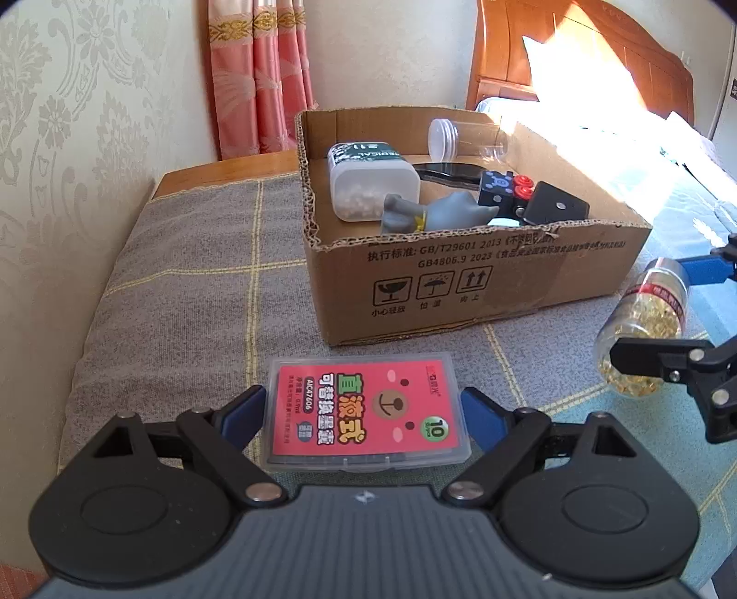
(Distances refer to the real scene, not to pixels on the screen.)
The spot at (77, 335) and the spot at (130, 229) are 15.9 centimetres apart.
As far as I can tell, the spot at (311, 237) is 15.3 centimetres from the camera.
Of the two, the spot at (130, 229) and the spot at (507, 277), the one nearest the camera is the spot at (507, 277).
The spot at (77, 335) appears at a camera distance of 19.4 centimetres.
